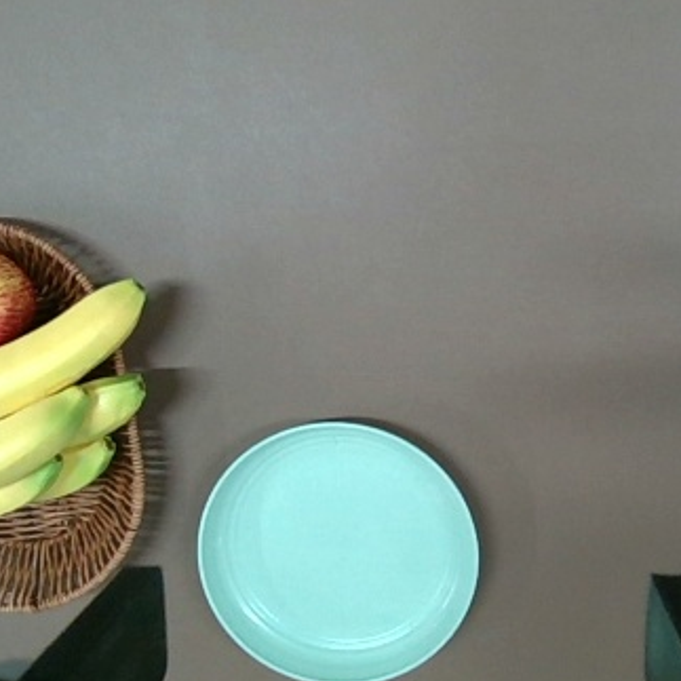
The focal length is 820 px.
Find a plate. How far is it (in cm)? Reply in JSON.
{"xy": [338, 534], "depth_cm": 59.4}
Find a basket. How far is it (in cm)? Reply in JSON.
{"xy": [28, 559], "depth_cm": 58.9}
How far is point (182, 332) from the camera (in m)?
0.576
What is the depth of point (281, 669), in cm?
59.5
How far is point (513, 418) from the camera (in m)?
0.582
